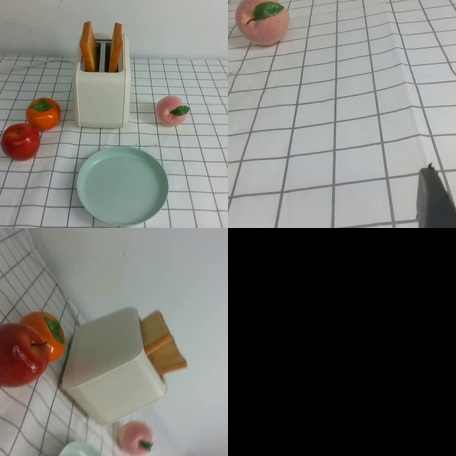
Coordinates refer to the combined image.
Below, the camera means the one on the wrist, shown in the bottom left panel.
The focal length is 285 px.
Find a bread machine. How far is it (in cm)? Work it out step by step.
Pixel: (110, 363)
Edges: (61, 387), (145, 354)
Size in the image = √((145 − 61)² + (387 − 354)²) = 90 px
Real size ≈ 15.1 cm
Distance from the camera = focal length × real size / size in the image = 285 × 15.1 / 90 = 47.8 cm
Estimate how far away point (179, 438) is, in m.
1.11
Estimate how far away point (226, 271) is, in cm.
73.6
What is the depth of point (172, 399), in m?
0.99
